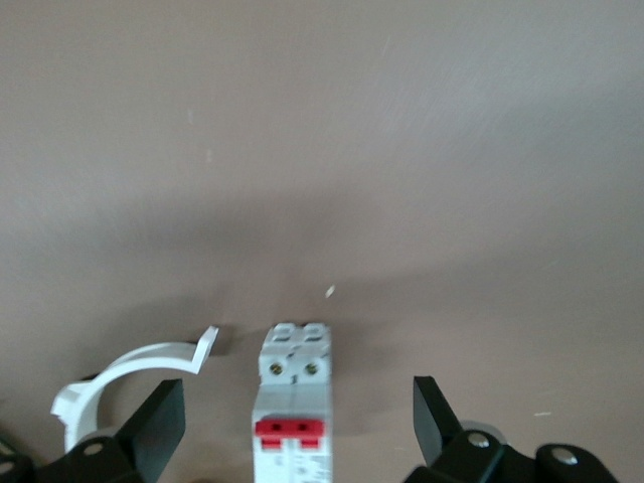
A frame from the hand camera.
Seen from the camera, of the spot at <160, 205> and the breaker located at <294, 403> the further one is the spot at <160, 205>.
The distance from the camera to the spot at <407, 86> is 209 mm.
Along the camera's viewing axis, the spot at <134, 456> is 111 mm out.
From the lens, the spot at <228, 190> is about 220 mm away.
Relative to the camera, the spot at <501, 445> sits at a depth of 103 mm.
